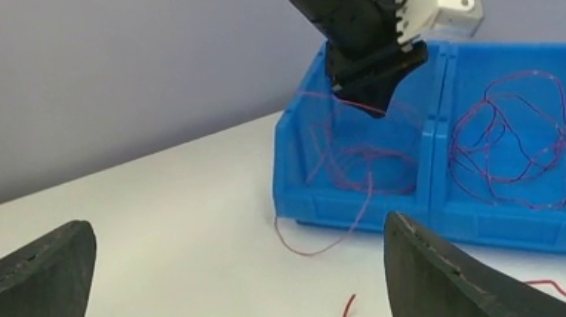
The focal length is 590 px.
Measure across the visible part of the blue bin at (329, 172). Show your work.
Physical size ≈ 14.8 cm
Edge pixels: (278, 124), (432, 140)
Apparent size = √((432 − 278)² + (140 − 124)²) = 155 px
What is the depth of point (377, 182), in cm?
65.4
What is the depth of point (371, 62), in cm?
55.2
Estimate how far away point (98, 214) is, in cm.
68.7
